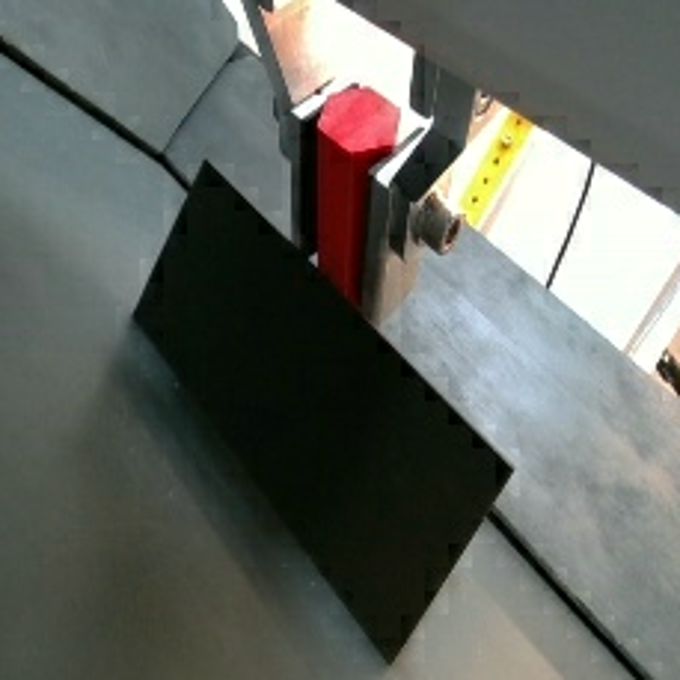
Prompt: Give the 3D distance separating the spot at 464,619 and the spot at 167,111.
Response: 46.2 cm.

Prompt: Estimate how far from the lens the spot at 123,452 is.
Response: 10.3 cm.

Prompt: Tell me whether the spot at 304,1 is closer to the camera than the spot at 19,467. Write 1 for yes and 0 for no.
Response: 0

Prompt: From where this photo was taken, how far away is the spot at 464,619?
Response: 17.0 cm.

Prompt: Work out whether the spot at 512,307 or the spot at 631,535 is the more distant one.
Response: The spot at 512,307.

